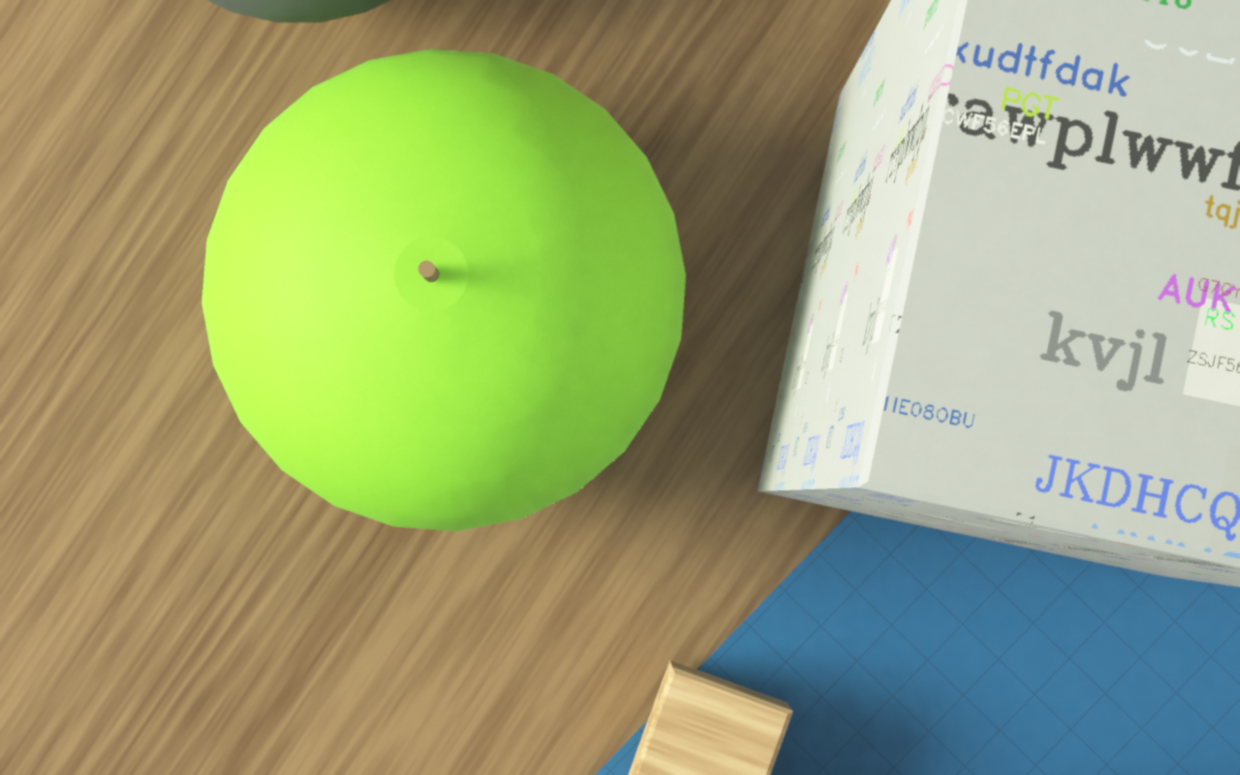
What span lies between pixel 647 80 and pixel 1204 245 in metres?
0.226

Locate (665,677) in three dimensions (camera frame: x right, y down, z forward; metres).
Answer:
(0.008, 0.050, 0.488)

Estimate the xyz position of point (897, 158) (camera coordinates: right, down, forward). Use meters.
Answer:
(0.032, -0.026, 0.326)

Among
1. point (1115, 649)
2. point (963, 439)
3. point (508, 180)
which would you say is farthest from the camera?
point (1115, 649)

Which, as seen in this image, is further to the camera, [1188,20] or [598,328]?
[598,328]

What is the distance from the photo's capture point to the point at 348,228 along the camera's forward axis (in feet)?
1.413

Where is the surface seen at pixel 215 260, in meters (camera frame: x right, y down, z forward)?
(-0.064, -0.020, 0.449)

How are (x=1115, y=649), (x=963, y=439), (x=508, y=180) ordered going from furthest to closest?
(x=1115, y=649) > (x=508, y=180) > (x=963, y=439)

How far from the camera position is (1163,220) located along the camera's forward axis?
0.938 feet

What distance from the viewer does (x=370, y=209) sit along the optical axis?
43.1cm

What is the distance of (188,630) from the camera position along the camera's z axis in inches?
19.62

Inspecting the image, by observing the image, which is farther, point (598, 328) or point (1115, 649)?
point (1115, 649)

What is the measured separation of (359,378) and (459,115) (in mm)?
43

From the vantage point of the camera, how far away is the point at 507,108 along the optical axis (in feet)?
1.444

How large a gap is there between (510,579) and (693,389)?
4.6cm

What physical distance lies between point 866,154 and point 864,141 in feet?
0.035

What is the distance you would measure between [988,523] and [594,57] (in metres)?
0.188

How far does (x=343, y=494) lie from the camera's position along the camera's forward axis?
449 millimetres

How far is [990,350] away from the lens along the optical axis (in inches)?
11.23

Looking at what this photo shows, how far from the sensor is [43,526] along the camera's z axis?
49.9 centimetres

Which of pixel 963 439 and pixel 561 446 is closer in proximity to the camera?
pixel 963 439

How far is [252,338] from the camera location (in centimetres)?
44.0

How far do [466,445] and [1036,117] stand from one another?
0.167 metres
